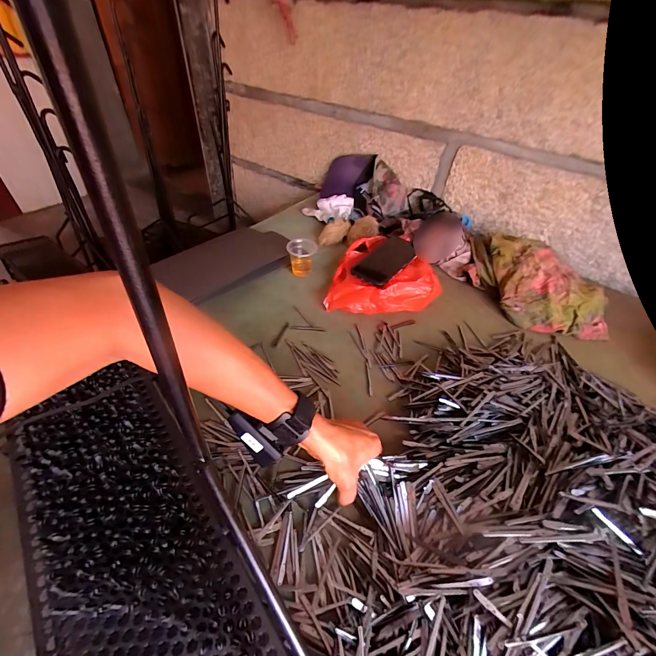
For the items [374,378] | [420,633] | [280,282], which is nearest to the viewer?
[420,633]

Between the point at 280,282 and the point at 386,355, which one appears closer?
the point at 386,355

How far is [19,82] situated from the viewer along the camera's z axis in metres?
0.657

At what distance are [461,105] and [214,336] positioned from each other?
0.844 metres

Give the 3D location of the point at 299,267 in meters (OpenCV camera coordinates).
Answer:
(-0.063, -0.133, 0.720)

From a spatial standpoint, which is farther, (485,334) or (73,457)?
(485,334)

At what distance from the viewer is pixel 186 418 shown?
16.8 cm

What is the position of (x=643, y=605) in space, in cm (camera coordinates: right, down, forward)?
(24.8, 21.9, 25.2)

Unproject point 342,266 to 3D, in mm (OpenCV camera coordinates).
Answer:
(31, -134, 715)

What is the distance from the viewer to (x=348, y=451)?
34.6 cm

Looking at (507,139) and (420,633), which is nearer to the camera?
(420,633)

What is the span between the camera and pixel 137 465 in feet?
1.060

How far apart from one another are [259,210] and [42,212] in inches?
46.57

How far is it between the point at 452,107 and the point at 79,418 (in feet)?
3.182

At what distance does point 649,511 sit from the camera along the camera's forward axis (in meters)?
0.294

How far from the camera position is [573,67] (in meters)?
0.632

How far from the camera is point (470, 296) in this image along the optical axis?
2.313 feet

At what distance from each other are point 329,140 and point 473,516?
41.59 inches

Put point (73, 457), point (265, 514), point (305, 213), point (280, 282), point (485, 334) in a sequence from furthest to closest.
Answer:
point (305, 213)
point (280, 282)
point (485, 334)
point (265, 514)
point (73, 457)

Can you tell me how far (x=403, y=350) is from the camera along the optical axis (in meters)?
0.579

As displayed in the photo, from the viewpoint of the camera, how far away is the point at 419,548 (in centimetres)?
34.0

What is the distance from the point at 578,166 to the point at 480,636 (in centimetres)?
84.6

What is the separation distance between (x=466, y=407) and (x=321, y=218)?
0.665m
